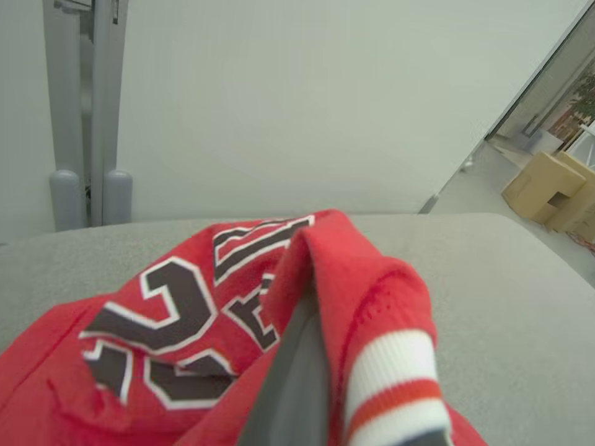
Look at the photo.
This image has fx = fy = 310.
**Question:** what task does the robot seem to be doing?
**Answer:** handling a garment, maybe picking or folding it

**Question:** Could you estimate how much farther point column 187, row 103 is from the camera than point column 446, row 373? Measure in millimetres.
**Answer:** 210

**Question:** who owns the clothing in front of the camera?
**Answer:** Can't tell who owns it from the photo.

**Question:** How far off is the spot located at column 524, row 297 from whoever took this picture? Measure in millimetres.
**Answer:** 480

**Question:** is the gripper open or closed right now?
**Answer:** It looks closed, or nearly so, on the red fabric, which hides most of it.

**Question:** Estimate the distance that separates the spot located at column 524, row 297 and point column 446, row 373. Measure in millimetres.
**Answer:** 298

